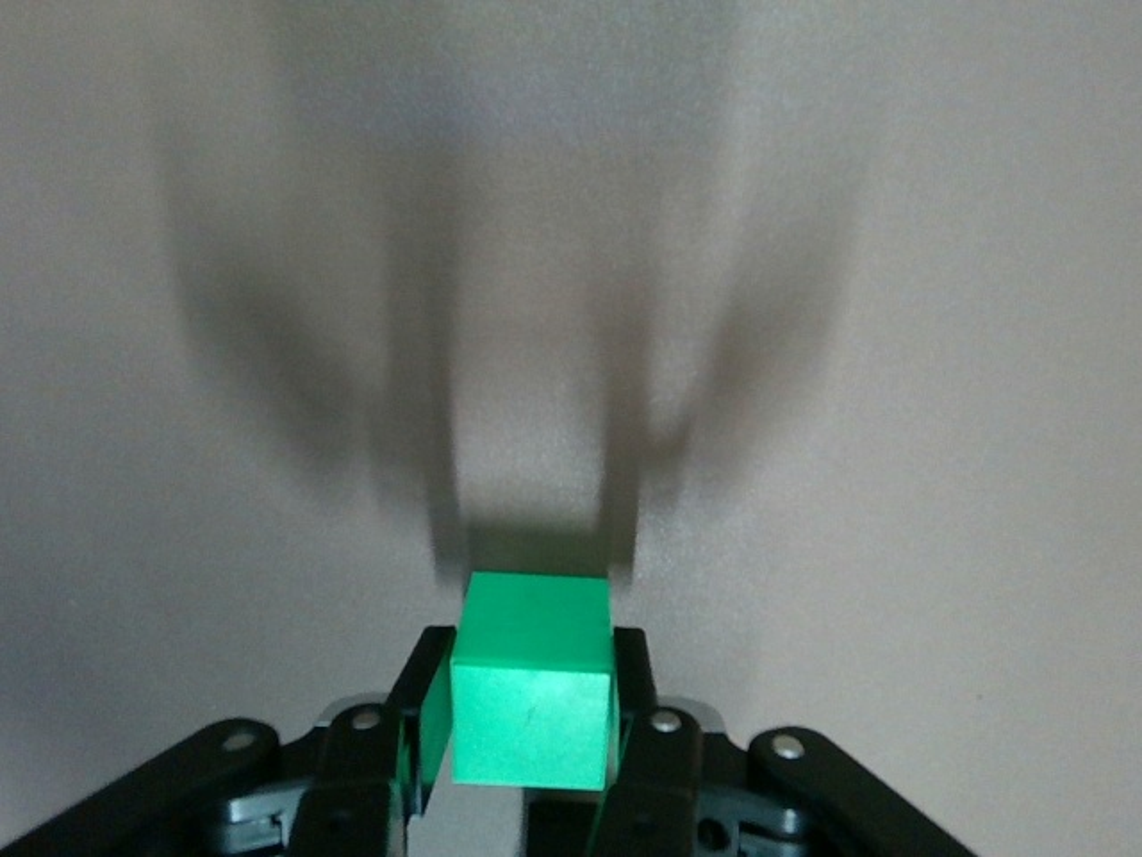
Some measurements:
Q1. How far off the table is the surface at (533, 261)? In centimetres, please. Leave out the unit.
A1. 0.0

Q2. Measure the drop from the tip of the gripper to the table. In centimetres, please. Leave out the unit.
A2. 2.4

